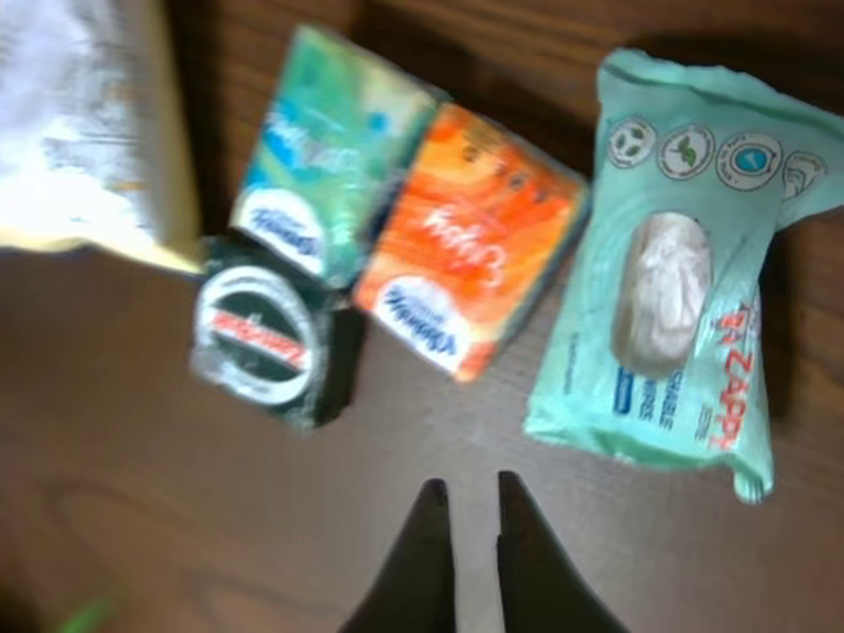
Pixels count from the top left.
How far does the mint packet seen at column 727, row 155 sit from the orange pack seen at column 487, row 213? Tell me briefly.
I get 65mm.
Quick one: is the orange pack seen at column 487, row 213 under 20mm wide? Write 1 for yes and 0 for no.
0
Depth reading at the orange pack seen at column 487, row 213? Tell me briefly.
It's about 169mm away.
